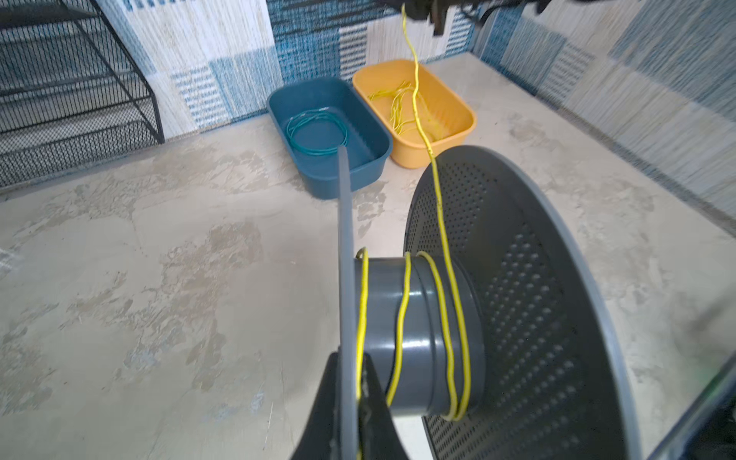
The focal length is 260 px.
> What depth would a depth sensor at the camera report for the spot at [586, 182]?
474 mm
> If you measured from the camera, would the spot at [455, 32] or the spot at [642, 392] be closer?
the spot at [642, 392]
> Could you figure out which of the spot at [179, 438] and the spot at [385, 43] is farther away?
the spot at [385, 43]
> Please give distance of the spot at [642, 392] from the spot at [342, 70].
713 mm
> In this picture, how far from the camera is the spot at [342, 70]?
615 mm
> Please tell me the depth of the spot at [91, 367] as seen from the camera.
307 mm
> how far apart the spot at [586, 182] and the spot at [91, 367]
796 mm
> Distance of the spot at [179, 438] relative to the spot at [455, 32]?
929 mm
